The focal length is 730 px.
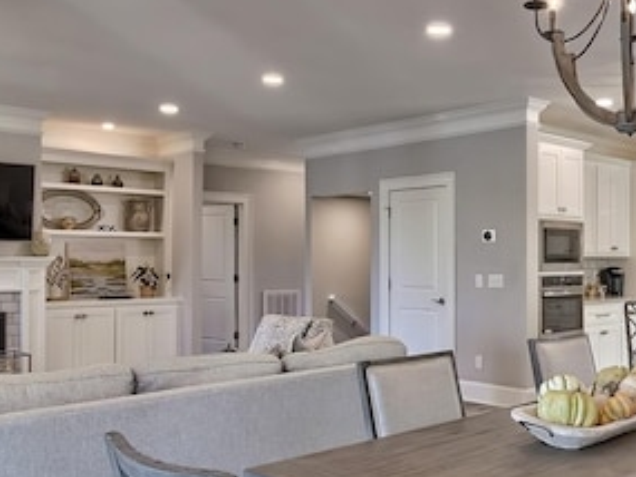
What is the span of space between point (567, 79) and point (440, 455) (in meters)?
1.30

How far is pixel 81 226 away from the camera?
26.2ft

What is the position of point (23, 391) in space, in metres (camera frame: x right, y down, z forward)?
(-0.92, 0.50, 2.53)

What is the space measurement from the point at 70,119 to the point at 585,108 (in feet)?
19.5

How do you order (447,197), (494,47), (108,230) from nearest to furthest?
(494,47), (447,197), (108,230)

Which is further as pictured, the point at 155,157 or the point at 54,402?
the point at 155,157

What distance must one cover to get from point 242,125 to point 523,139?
9.22 feet

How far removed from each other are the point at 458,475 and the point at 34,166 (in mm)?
6275

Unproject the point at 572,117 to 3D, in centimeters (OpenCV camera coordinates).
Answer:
(230, -110, 635)

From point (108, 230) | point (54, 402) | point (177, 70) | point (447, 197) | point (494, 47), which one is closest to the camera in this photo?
point (54, 402)

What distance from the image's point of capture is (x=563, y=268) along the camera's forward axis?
6.17 metres

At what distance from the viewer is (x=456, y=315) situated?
6410 mm

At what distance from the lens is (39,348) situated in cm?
682

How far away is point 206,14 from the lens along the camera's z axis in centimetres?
411

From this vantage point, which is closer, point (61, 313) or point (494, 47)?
point (494, 47)

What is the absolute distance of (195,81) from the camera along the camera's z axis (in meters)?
5.65

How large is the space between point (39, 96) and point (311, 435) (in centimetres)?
448

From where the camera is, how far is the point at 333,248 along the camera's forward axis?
28.0 feet

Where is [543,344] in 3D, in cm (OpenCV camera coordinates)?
(90, 42, 277)

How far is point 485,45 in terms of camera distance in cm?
436

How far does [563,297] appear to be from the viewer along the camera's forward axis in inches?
240

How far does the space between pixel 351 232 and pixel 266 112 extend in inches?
99.2

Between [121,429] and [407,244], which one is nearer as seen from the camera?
[121,429]
